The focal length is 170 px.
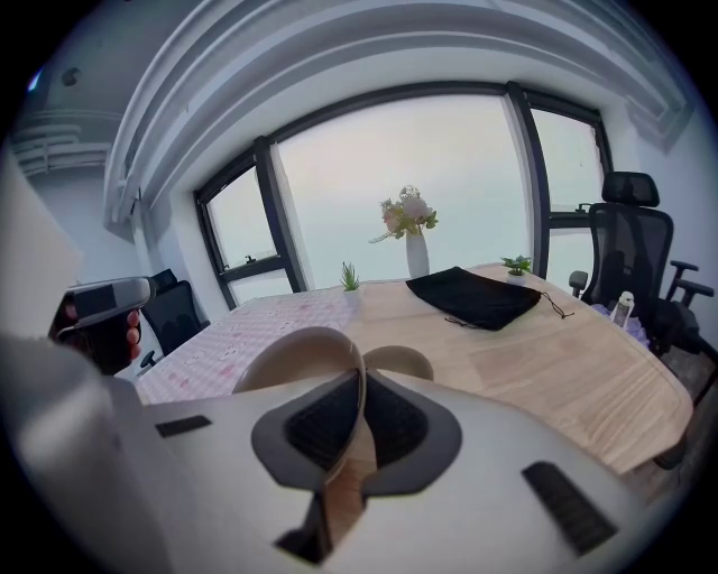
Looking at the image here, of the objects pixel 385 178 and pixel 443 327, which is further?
pixel 385 178

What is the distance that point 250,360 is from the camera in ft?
1.194

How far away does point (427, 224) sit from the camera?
506 millimetres

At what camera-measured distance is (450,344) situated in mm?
293

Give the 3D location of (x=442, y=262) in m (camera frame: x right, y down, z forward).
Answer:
(0.499, -0.149, 1.010)

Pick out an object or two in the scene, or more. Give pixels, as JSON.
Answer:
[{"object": "held bowl", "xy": [295, 350]}]

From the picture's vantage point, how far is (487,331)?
0.293 m

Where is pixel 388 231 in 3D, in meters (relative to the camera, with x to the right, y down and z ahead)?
(0.080, -0.176, 0.522)

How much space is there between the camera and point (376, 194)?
945 mm

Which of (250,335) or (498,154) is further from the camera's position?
(498,154)

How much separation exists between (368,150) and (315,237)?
65.4 centimetres

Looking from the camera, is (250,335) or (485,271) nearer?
(250,335)

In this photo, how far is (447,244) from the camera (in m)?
0.965

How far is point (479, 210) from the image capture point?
84.5cm

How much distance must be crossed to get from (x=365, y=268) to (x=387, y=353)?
90.9 centimetres

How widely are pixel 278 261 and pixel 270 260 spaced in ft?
0.261

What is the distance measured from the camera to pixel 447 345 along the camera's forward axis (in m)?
0.294

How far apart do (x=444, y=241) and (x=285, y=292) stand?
3.977ft
